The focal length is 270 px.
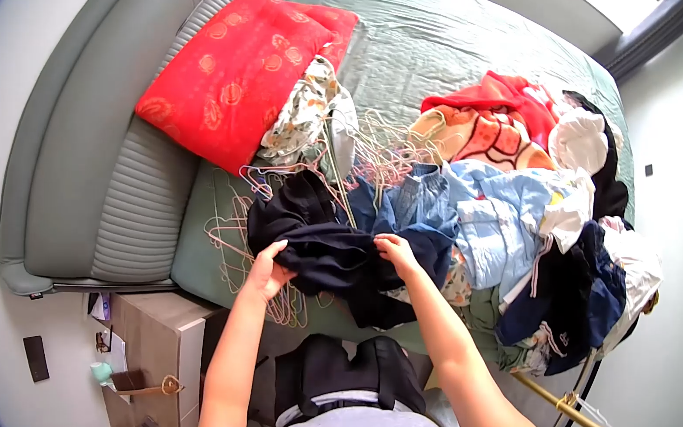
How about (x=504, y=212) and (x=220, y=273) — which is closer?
(x=504, y=212)

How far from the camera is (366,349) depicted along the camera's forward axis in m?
0.639

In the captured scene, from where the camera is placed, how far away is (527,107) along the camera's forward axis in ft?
2.555

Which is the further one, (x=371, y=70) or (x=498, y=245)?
(x=371, y=70)

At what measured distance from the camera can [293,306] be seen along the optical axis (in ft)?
2.685

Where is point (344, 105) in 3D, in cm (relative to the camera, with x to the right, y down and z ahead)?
(0.8, -36.4, 85.5)

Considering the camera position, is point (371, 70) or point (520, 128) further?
point (371, 70)

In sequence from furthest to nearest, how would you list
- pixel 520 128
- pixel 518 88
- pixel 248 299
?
pixel 518 88 > pixel 520 128 > pixel 248 299

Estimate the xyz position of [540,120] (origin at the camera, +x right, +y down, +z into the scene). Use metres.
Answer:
(0.734, -0.346, 0.744)

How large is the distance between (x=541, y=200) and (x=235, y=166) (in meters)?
0.951

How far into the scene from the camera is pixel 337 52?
0.865 metres

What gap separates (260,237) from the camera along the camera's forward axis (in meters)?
0.753

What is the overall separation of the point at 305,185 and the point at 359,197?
159 mm

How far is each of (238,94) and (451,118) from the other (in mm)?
663

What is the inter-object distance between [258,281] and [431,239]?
0.485 m

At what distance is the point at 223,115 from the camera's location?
0.695 m

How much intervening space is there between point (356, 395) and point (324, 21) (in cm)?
116.5

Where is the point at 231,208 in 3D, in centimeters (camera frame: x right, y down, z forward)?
(-38.6, -1.7, 88.6)

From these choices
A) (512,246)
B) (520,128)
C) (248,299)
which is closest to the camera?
(248,299)

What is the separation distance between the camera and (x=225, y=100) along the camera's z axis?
0.684m

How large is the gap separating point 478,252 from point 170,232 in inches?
37.63

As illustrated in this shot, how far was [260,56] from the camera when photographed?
0.709m

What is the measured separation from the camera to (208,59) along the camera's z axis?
613 millimetres
